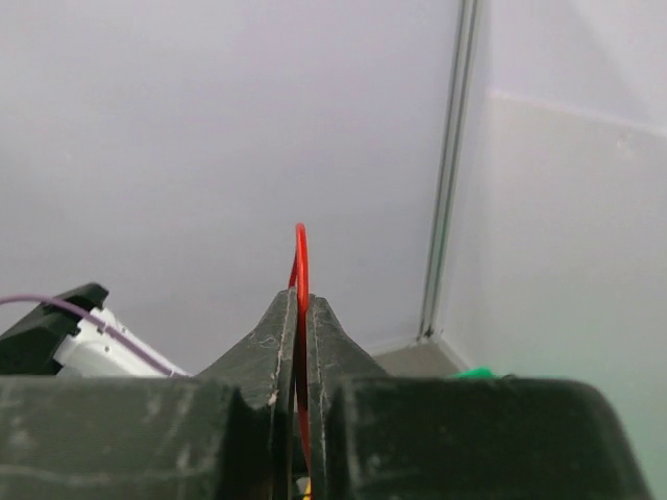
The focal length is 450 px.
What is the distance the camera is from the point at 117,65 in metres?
0.696

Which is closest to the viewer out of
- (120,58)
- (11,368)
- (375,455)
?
(375,455)

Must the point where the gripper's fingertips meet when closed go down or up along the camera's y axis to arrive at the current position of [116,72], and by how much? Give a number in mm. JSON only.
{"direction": "up", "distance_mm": 302}

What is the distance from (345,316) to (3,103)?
0.788 meters

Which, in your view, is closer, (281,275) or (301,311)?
(301,311)

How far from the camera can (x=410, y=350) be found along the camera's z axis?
1103mm

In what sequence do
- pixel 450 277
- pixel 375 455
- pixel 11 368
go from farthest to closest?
1. pixel 450 277
2. pixel 11 368
3. pixel 375 455

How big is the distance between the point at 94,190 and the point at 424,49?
0.662 meters

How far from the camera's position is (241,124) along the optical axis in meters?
0.807

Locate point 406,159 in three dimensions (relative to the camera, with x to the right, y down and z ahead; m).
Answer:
(0.154, -0.190, 0.960)

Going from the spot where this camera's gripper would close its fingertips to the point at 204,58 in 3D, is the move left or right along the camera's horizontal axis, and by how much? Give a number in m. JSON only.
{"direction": "left", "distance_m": 0.204}

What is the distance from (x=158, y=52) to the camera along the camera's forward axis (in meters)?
0.710

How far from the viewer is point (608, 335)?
71.2 cm

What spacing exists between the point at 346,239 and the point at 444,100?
35.0 centimetres

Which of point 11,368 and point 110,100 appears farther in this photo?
point 110,100

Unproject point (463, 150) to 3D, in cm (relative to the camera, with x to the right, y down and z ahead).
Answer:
(27.6, -21.3, 97.8)

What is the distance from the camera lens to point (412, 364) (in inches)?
41.70

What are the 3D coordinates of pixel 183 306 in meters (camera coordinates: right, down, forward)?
(-0.314, 0.119, 0.929)

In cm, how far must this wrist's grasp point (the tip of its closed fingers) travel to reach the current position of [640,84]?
67.3

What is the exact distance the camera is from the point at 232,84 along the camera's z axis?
2.535 feet

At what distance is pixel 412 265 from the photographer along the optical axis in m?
1.096

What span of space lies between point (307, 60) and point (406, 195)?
359 mm

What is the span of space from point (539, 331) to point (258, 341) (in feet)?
2.795

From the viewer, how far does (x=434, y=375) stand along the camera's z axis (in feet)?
3.376

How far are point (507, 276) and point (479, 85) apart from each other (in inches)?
14.99

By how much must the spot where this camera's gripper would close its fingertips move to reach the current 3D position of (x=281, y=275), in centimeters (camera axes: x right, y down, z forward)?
(-10.2, 3.8, 82.9)

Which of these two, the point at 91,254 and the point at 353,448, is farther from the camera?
the point at 91,254
